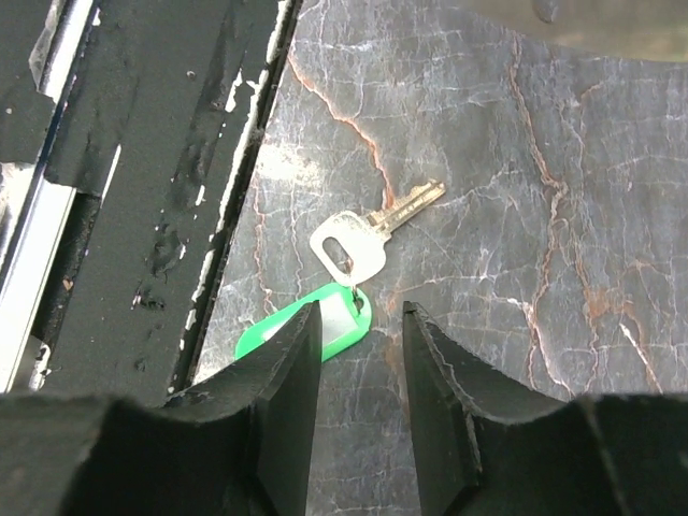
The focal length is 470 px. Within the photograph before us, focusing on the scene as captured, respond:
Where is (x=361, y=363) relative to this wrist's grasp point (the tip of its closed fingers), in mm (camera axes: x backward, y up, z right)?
(-11, -19, 1)

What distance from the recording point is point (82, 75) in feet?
0.52

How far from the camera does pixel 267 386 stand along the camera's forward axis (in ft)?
0.27

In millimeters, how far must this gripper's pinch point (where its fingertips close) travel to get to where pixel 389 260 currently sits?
24

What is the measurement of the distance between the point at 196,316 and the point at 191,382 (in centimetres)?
2.2

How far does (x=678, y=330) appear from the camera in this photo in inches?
6.78

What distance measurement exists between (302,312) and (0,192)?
0.10m

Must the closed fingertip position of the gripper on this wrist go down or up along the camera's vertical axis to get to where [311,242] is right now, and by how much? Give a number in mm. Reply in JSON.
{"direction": "up", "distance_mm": 23}

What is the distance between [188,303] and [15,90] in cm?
8.8

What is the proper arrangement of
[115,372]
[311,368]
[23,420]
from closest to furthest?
[23,420] < [311,368] < [115,372]

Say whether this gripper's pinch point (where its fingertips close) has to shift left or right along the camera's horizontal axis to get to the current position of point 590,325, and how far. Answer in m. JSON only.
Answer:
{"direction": "right", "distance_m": 0.087}

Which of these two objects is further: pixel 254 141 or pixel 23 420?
pixel 254 141

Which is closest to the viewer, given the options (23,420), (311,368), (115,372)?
(23,420)

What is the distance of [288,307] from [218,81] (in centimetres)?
8.2

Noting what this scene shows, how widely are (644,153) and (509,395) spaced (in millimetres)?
151

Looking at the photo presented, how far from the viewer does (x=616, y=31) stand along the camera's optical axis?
7.04 inches

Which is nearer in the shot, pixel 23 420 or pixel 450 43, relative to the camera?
pixel 23 420

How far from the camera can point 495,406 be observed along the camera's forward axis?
0.226 feet

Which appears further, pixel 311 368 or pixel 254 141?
pixel 254 141

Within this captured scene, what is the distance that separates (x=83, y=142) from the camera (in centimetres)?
15.6

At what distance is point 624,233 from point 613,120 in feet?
0.15

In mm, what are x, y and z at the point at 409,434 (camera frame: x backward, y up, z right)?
(-160, -62, 23)

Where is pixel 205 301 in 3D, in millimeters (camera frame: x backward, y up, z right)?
(-158, -15, -46)

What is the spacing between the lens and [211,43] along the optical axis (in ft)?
0.53

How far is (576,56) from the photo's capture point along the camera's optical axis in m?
0.18

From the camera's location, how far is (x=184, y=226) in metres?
0.16

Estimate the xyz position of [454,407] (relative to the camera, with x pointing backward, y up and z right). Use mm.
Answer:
(-68, -22, 16)
